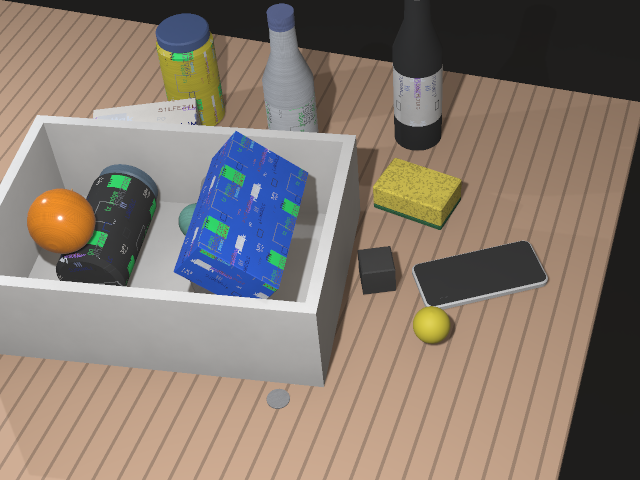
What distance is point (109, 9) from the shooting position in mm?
2944

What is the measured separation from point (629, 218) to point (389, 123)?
3.408 ft

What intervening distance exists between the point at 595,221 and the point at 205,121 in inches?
19.97

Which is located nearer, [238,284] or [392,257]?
[238,284]

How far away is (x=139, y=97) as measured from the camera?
1.489 meters

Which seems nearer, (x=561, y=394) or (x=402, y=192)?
(x=561, y=394)

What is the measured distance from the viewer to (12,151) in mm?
1430

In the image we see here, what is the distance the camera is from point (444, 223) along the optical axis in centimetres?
128.3

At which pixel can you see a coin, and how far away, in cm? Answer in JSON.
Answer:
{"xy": [278, 398], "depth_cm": 112.9}

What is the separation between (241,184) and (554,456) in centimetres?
42.0

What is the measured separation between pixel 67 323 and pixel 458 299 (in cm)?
41.8

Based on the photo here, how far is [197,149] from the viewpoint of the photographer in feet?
4.152

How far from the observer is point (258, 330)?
1086 millimetres

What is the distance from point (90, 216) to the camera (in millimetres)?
1158

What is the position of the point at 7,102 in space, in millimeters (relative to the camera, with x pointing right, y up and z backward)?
(-429, 189, -1501)

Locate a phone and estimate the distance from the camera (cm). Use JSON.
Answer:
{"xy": [479, 275], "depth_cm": 121.8}

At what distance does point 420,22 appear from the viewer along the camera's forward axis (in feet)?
4.113

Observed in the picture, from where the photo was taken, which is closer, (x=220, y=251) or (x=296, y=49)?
(x=220, y=251)

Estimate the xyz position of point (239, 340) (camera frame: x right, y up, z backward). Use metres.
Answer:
(-0.081, -0.101, -1.103)
